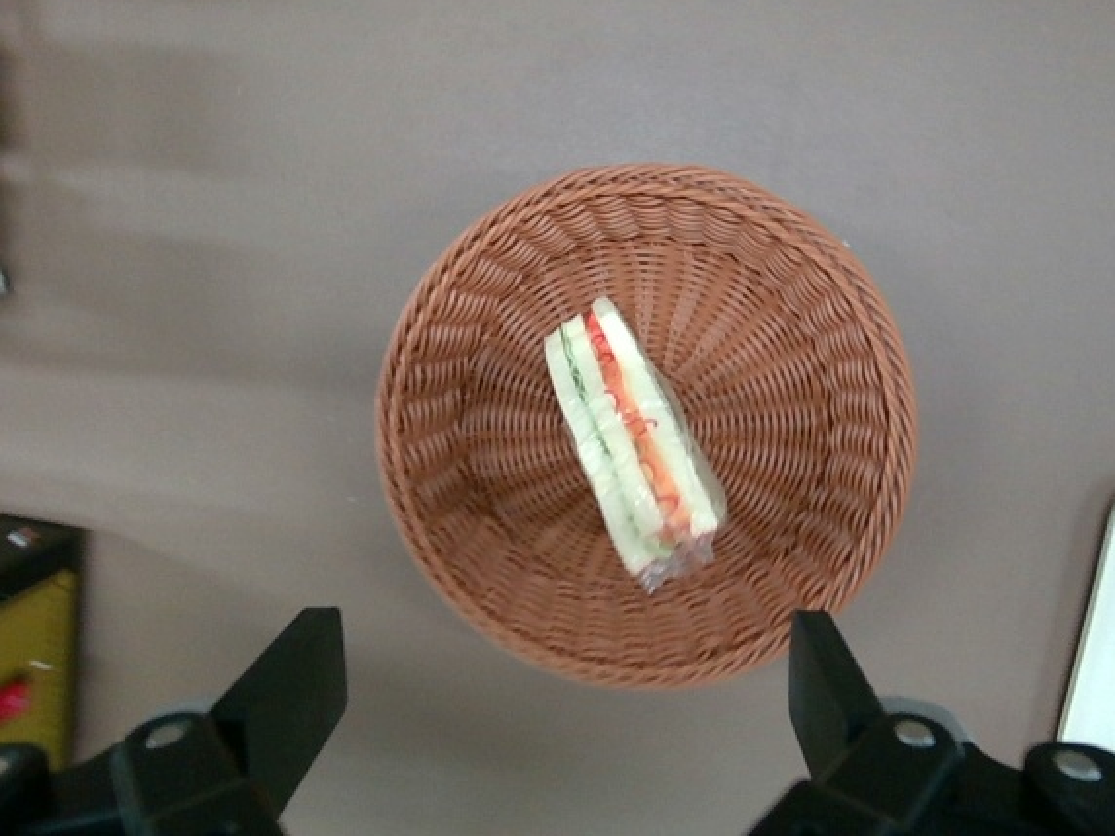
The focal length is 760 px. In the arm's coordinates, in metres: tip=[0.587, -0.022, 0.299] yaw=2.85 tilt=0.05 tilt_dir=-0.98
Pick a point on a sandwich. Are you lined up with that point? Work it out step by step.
Sandwich: at (634, 449)
Where the gripper would land: (619, 429)
Offset right in the image: about 0.008 m
Offset up in the image: about -0.008 m
Image right, in the arm's axes = (cos(yaw), sin(yaw)) = (cos(2.85), sin(2.85)) = (-0.958, 0.287)
Image up, in the arm's axes = (-sin(yaw), cos(yaw)) = (-0.287, -0.958)
Move = offset right * image right + offset up * image up = 0.008 * (-0.958, 0.287) + (-0.008) * (-0.287, -0.958) = (-0.005, 0.010) m
New position = tip + move = (0.587, -0.022) + (-0.005, 0.010) = (0.582, -0.012) m
Distance to move = sqrt((-0.005)^2 + 0.010^2) = 0.011 m
Lined up (within 0.02 m)? 0.011 < 0.02, so yes
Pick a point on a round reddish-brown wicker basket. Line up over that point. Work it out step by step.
Round reddish-brown wicker basket: at (819, 308)
Where the gripper would land: (619, 429)
Offset right in the image: about 0.109 m
Offset up in the image: about 0.056 m
Image right, in the arm's axes = (cos(yaw), sin(yaw)) = (cos(2.85), sin(2.85)) = (-0.958, 0.287)
Image up, in the arm's axes = (-sin(yaw), cos(yaw)) = (-0.287, -0.958)
Move = offset right * image right + offset up * image up = 0.109 * (-0.958, 0.287) + 0.056 * (-0.287, -0.958) = (-0.120, -0.022) m
New position = tip + move = (0.587, -0.022) + (-0.120, -0.022) = (0.467, -0.044) m
Distance to move = sqrt((-0.120)^2 + (-0.022)^2) = 0.122 m
Lined up already (within 0.02 m)? 0.122 >= 0.02, so no
